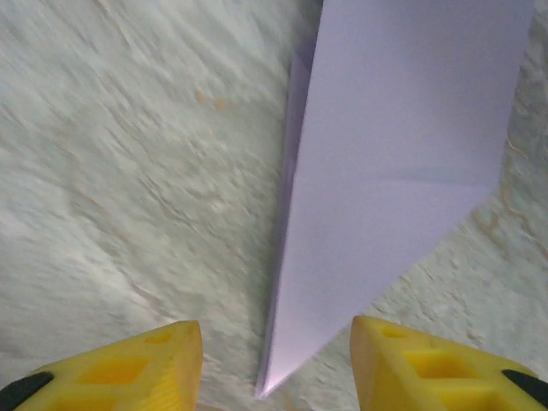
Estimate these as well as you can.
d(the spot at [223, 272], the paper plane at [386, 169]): 0.078 m
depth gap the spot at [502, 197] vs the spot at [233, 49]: 0.024 m
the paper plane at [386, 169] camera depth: 0.140 m
